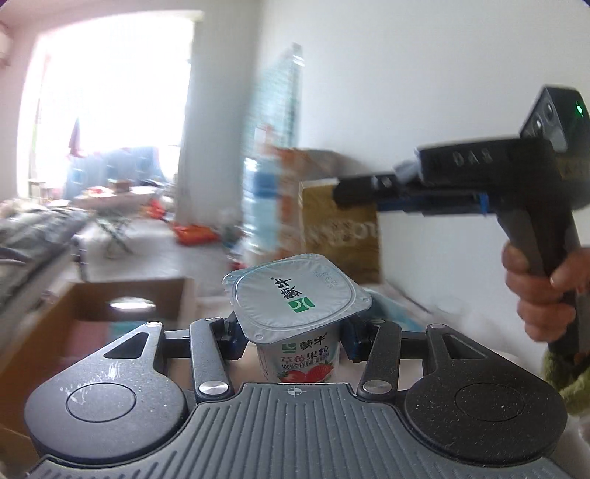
### How far from the surface at 395,204 is the surface at 323,215? Roughly is fine.
Roughly 2 inches.

### The surface at 253,468 or the surface at 323,215, farther from camera?
The surface at 323,215.

### Taking 200 inches as the threshold, is the surface at 104,64 beyond it from the camera?
No.

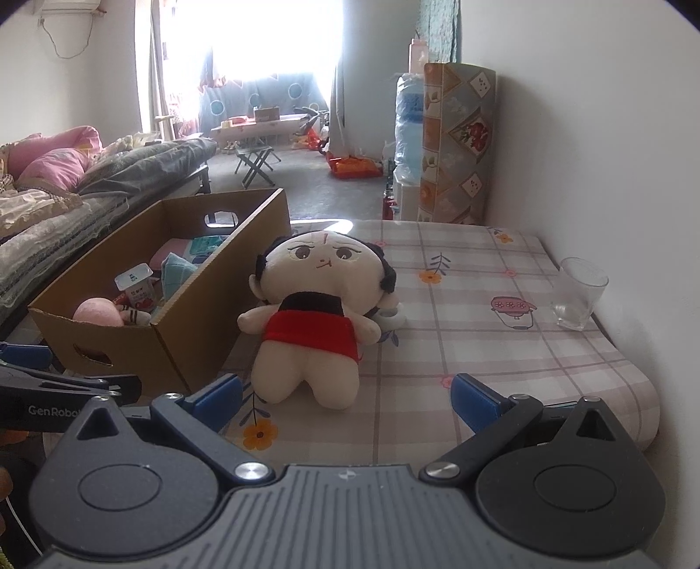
### How far from the surface at 254,46 is the surface at 509,503? Roughly is fine.
Roughly 166 inches.

### The surface at 509,503 or the surface at 180,231, farther from camera?
The surface at 180,231.

### Taking 200 inches as the threshold, is the surface at 254,46 beyond it from the camera?
No.

